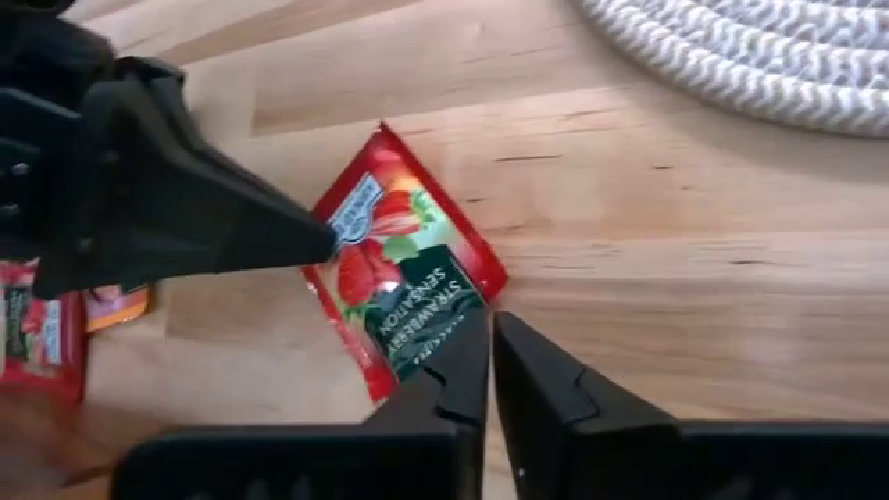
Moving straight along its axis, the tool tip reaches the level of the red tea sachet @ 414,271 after 3.9 cm.
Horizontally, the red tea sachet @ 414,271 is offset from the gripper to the left.
